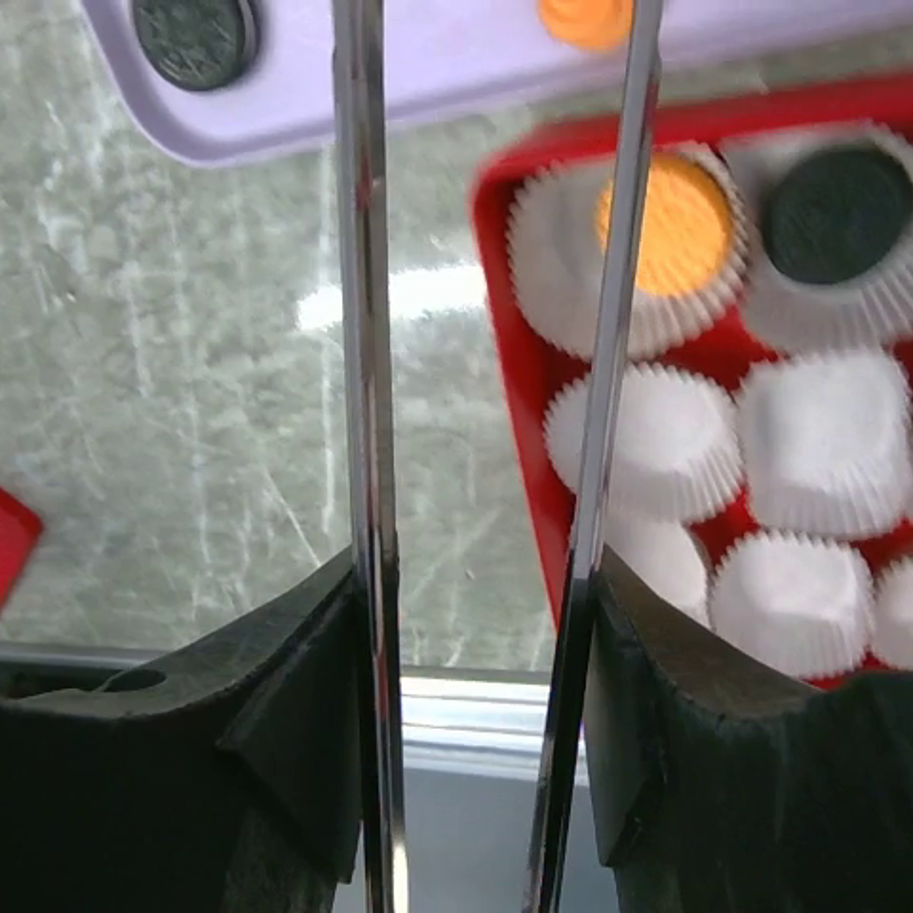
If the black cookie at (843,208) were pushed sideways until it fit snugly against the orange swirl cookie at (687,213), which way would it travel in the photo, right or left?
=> Left
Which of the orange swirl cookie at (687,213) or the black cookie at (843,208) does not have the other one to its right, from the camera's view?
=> The black cookie
